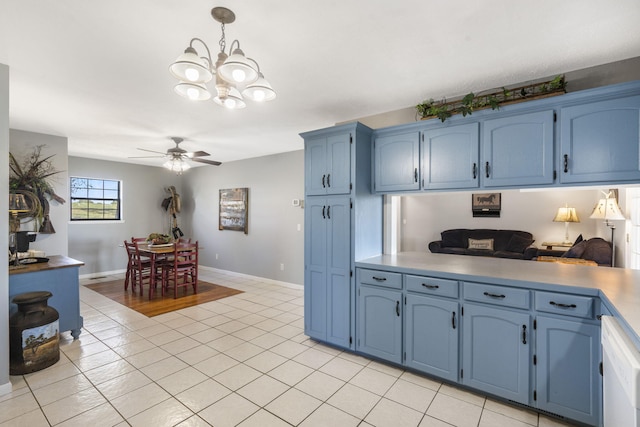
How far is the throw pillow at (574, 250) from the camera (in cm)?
409.0
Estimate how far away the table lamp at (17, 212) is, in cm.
299.0
